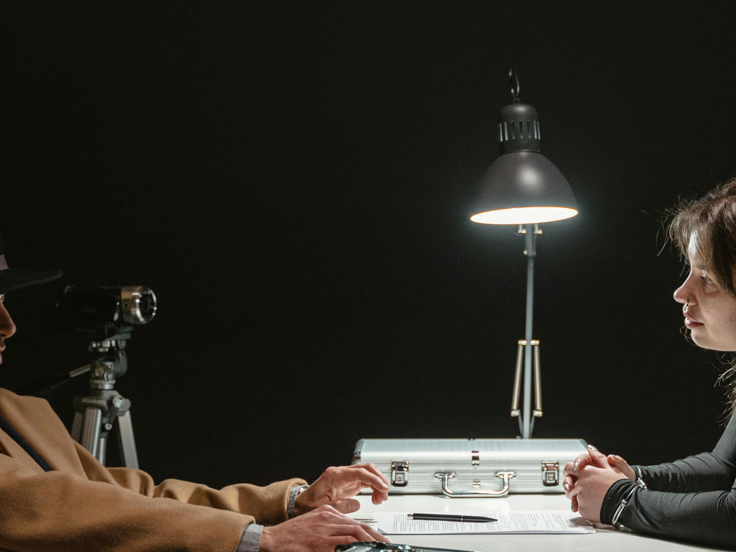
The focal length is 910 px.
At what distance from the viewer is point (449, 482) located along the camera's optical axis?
1.98 metres

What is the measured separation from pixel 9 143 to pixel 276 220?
0.85m

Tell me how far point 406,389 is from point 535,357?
502 millimetres

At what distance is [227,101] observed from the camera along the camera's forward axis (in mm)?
2836

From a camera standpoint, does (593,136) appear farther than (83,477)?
Yes

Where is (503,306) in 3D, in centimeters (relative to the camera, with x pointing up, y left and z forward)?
(-9, -41, 277)

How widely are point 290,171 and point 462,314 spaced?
682 millimetres

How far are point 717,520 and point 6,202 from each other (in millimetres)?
2313

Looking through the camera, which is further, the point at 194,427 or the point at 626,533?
the point at 194,427

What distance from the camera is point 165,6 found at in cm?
286

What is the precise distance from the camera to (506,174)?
7.20 feet

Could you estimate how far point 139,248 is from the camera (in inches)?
113

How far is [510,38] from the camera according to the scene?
275 centimetres

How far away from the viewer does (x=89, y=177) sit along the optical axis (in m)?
2.88

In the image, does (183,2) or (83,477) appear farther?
(183,2)

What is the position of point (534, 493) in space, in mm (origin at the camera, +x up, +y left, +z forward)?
(-482, -369, 1982)

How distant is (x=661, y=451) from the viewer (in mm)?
2701

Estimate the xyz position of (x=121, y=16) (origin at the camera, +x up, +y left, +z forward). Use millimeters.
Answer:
(791, 745, 2870)

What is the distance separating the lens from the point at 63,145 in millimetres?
2885

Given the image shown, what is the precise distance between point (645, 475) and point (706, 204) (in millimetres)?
586

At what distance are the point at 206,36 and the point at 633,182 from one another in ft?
4.50
